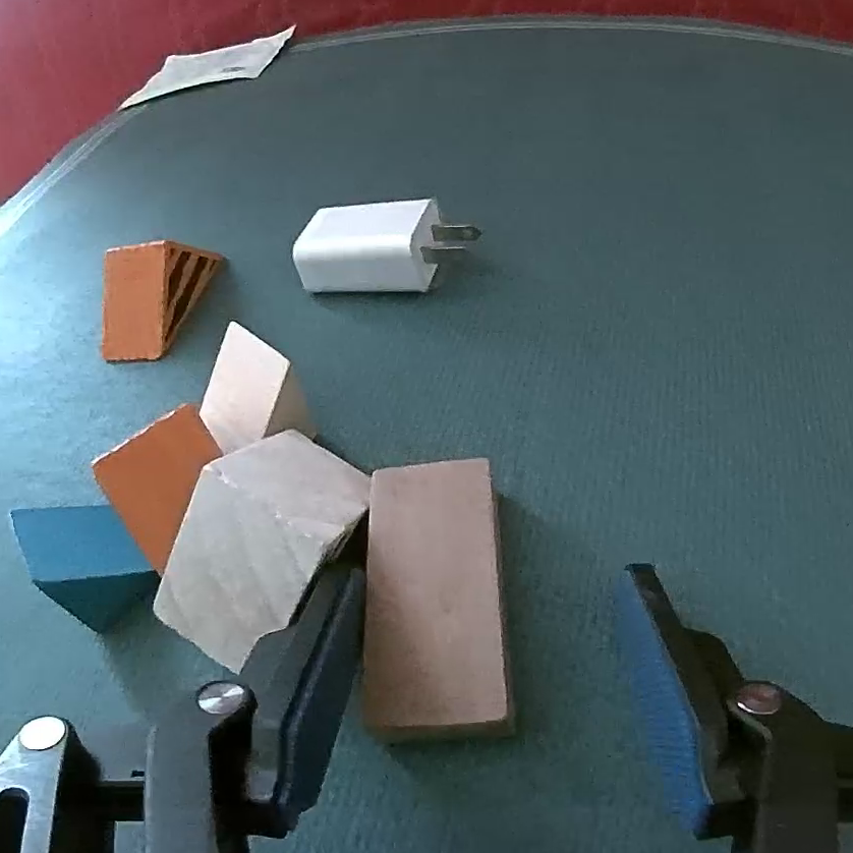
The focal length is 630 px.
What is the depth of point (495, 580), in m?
0.119
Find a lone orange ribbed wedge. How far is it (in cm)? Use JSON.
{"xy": [150, 299], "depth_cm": 19.8}
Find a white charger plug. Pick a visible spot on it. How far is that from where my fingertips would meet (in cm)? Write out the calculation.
Where the fingertips would meet: at (483, 581), depth ≈ 12.9 cm
White charger plug: at (368, 248), depth ≈ 19.2 cm
Ahead = object depth − fingertip depth = 19.2 − 12.9 = 6.3 cm
Right of the fingertips ≈ -3.5 cm
Down from the fingertips ≈ -8.7 cm
Straight-line distance = √(ahead² + right² + down²) = √(6.3² + (-3.5)² + (-8.7)²) = 11.3 cm
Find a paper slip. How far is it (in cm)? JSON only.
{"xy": [211, 65], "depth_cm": 45.1}
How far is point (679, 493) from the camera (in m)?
0.145
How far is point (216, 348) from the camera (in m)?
0.201
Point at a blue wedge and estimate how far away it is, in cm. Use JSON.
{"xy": [83, 564], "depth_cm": 12.4}
